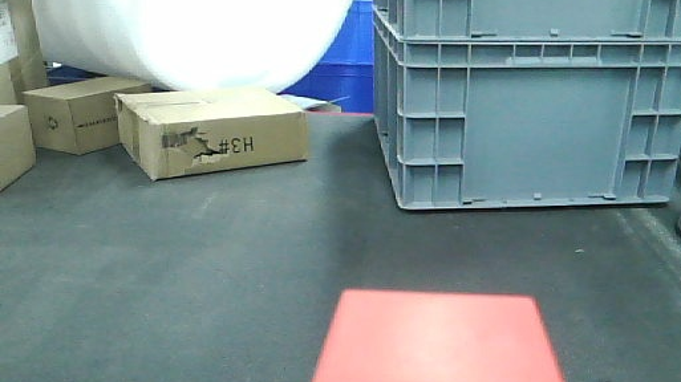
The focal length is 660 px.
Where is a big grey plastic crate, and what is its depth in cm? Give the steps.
Pixel: (530, 88)
Edges: (520, 205), (535, 43)
Span in pixels = √((535 - 520)² + (205 - 43)²) = 163 px
Physical span ≈ 21.2 cm
Depth = focal length · physical span / span in pixels = 660 · 21.2 / 163 = 85.8 cm
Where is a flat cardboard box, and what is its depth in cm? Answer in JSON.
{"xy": [213, 133], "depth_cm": 100.4}
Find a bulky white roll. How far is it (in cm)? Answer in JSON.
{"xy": [186, 5], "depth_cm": 114.4}
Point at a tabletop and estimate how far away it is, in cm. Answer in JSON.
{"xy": [158, 340], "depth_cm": 59.6}
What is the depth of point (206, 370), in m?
0.553
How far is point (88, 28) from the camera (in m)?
1.156
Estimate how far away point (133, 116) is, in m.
1.026
